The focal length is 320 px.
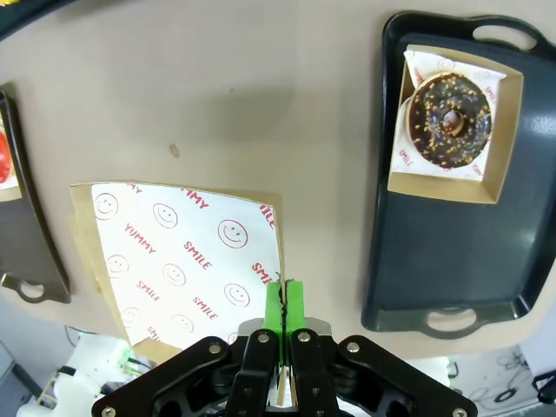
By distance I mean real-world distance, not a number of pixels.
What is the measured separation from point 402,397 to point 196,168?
0.316 m

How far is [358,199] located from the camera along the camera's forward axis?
33.7 cm

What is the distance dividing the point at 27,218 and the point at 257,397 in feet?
1.754

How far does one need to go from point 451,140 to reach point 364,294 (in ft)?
0.716

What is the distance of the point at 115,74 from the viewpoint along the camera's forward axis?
0.298 m

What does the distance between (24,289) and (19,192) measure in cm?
26.3

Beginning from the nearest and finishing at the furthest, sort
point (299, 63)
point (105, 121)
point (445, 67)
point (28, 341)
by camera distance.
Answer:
point (445, 67) → point (299, 63) → point (105, 121) → point (28, 341)

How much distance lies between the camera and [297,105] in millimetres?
301

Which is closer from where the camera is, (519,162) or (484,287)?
(519,162)

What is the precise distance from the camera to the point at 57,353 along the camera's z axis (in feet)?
6.823

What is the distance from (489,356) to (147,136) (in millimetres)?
2307

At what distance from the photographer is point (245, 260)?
0.154 meters

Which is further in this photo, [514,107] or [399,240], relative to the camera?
[399,240]

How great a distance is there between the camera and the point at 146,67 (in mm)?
293

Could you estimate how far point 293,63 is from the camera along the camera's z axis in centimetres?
28.3

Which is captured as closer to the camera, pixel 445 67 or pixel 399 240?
pixel 445 67

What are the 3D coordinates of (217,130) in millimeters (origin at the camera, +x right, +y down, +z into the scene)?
(-68, -90, 321)

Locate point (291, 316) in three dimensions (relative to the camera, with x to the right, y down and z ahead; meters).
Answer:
(0.004, 0.038, 0.115)

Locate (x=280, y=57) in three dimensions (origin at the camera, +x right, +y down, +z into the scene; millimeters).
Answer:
(-2, -154, 281)

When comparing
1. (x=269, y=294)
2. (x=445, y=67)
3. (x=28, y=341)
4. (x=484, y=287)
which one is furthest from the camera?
(x=28, y=341)

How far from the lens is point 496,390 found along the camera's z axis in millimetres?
1866

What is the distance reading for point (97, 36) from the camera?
0.277 m

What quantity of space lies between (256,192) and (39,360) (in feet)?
11.246
